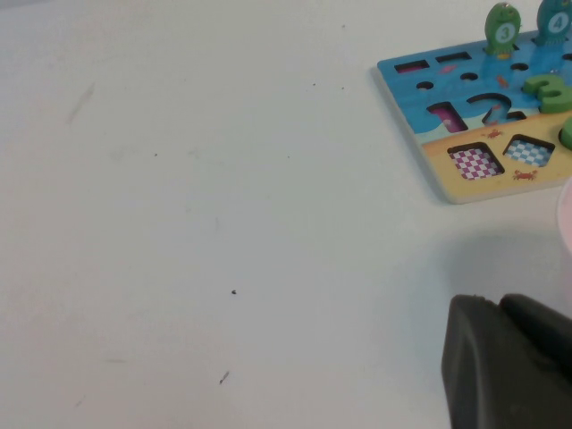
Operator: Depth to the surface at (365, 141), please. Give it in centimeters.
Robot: 40.6 centimeters.
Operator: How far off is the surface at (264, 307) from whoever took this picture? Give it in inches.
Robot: 12.0 inches.
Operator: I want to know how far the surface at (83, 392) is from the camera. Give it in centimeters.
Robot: 27.6 centimeters.
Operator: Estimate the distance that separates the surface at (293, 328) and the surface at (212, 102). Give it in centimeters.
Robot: 24.1 centimeters.
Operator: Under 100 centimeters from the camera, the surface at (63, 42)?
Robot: Yes.
